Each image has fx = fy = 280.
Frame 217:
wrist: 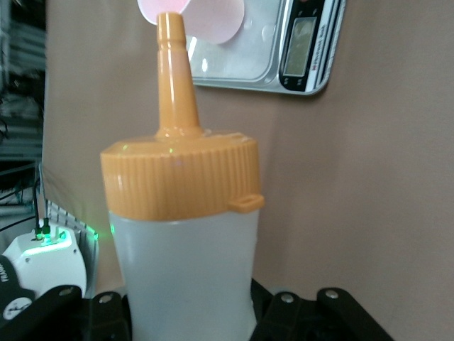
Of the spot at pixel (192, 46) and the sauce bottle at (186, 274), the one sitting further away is the spot at pixel (192, 46).
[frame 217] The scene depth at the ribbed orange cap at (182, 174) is 8 centimetres.
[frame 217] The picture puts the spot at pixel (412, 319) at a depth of 24 centimetres.
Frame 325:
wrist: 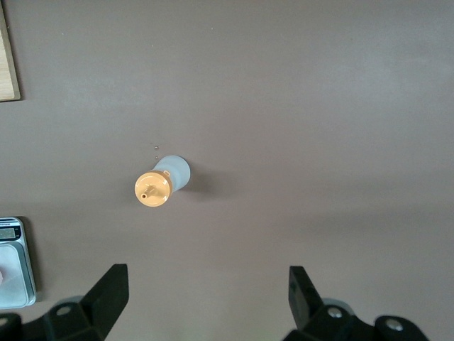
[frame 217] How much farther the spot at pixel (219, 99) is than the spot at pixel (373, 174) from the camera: 10 centimetres.
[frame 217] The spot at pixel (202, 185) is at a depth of 8 centimetres.
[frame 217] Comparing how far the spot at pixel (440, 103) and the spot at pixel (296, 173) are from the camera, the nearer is the spot at pixel (440, 103).
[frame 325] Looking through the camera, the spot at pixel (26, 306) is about 63 centimetres away.
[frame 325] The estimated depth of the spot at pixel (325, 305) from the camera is 11 centimetres.
